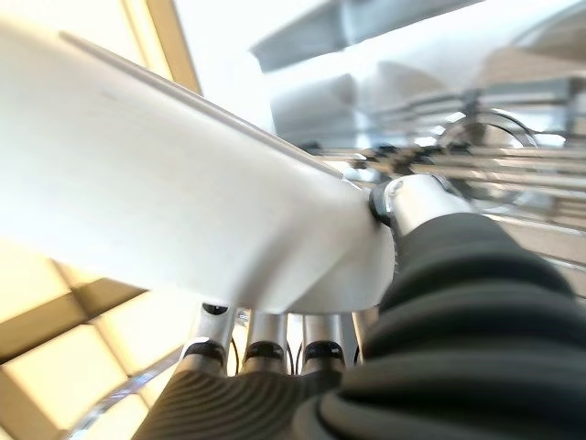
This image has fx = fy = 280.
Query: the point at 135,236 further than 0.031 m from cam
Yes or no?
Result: yes
